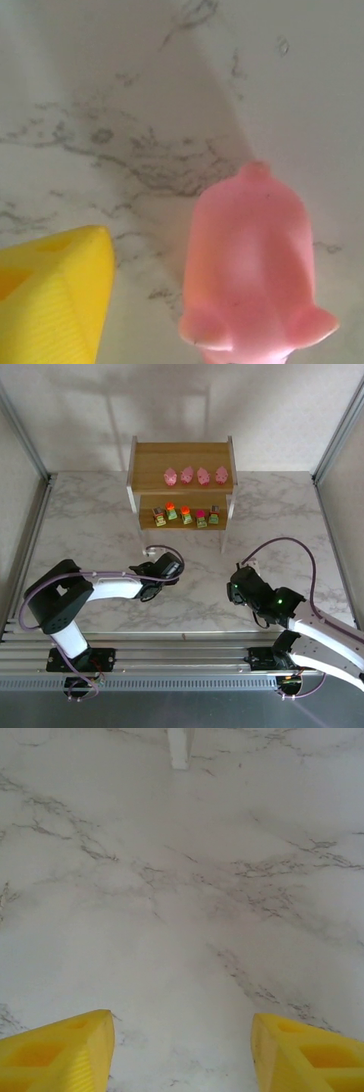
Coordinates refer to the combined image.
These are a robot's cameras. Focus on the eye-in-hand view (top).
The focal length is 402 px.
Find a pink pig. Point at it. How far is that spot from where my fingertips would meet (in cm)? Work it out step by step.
Where the fingertips would meet: pixel (243, 249), depth ≈ 9.5 cm
Pink pig: pixel (246, 274), depth ≈ 8.3 cm
Ahead = object depth − fingertip depth = 8.3 − 9.5 = -1.2 cm
Right of the fingertips ≈ 0.0 cm
Down from the fingertips ≈ 0.2 cm
Distance = √(ahead² + right² + down²) = √((-1.2)² + 0.0² + 0.2²) = 1.2 cm
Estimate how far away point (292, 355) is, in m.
0.106
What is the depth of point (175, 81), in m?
0.113
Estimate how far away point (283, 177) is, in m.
0.113
